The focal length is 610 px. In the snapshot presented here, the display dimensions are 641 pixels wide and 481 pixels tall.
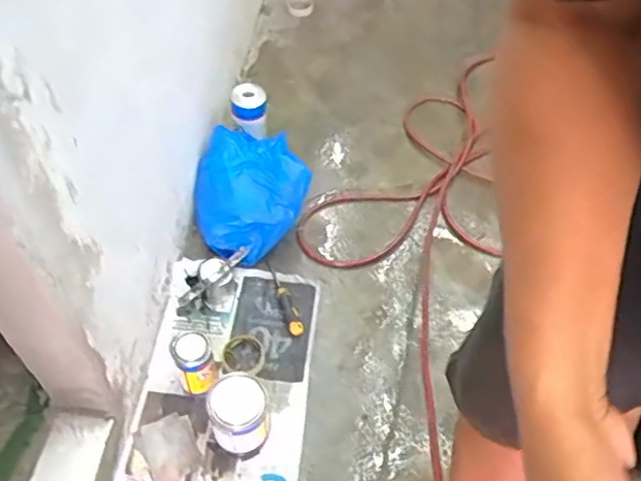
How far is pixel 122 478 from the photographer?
3.532ft

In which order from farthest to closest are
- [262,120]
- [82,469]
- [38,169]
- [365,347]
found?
1. [262,120]
2. [365,347]
3. [82,469]
4. [38,169]

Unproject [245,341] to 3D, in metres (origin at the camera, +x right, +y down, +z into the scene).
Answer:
(-0.156, 0.208, 1.259)

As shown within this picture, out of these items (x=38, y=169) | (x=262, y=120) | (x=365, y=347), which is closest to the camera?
(x=38, y=169)

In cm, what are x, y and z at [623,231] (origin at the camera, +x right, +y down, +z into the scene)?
(17.5, -0.5, 35.0)

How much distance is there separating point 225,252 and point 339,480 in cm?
53.5

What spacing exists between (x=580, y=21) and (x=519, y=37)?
3.3 centimetres

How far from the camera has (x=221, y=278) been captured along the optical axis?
4.274 ft

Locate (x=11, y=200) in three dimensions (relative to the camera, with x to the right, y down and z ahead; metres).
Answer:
(-0.318, -0.041, 0.625)

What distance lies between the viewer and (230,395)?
1056 mm

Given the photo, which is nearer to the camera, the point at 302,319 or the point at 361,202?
the point at 302,319

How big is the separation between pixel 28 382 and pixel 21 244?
474 mm

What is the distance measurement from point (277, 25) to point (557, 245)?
1.737 meters

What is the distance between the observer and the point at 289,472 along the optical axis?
1105 mm

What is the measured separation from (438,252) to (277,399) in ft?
1.679

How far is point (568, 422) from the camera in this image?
321 mm

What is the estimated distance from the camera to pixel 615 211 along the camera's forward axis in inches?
13.78

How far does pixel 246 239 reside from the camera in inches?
52.95

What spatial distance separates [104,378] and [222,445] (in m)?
0.273

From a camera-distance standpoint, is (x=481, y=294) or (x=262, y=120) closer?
(x=481, y=294)

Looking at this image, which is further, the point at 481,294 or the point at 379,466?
the point at 481,294

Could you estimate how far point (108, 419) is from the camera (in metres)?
1.032

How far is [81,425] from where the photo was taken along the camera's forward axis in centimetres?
100.7
